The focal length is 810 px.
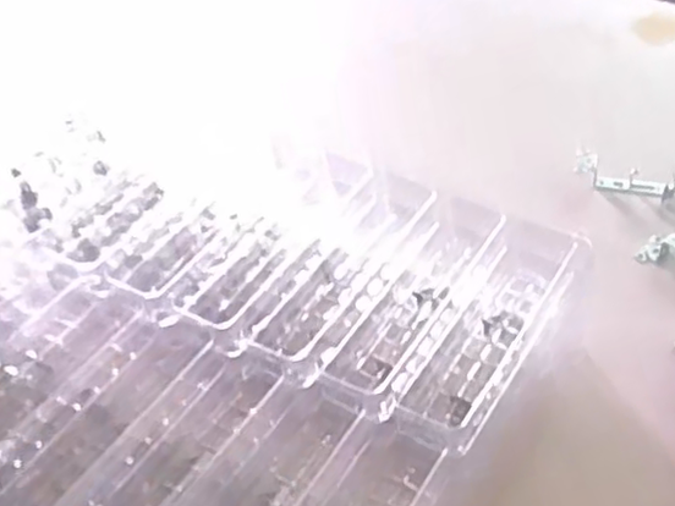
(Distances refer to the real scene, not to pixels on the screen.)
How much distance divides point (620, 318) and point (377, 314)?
200mm

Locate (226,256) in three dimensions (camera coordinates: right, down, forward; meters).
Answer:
(-0.070, 0.003, 0.576)

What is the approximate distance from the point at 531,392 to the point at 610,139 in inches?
13.16

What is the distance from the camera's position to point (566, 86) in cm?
79.3

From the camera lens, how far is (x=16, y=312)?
0.581 m

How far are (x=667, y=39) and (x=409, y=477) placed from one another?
605mm

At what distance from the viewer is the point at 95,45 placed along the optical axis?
1.044 meters

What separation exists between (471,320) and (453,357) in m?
0.033

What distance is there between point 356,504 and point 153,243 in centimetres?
25.4

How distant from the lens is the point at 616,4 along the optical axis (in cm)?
91.0

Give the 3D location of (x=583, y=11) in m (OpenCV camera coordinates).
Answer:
(0.286, -0.280, 0.923)

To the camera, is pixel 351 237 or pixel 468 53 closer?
pixel 351 237

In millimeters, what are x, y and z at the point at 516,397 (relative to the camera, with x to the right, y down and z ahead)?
(110, 89, 483)

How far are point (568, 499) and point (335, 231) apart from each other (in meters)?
0.250

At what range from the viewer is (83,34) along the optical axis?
3.475 ft

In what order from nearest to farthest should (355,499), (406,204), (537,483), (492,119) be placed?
(355,499), (537,483), (406,204), (492,119)

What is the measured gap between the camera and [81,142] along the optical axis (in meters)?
0.688

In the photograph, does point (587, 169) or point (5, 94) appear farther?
point (5, 94)

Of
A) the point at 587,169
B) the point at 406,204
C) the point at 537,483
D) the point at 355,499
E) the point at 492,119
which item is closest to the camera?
the point at 355,499

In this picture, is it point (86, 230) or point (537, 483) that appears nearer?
point (537, 483)

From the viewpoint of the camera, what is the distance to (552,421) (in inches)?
19.85

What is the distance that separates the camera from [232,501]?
1.459ft

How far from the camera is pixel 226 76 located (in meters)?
0.909
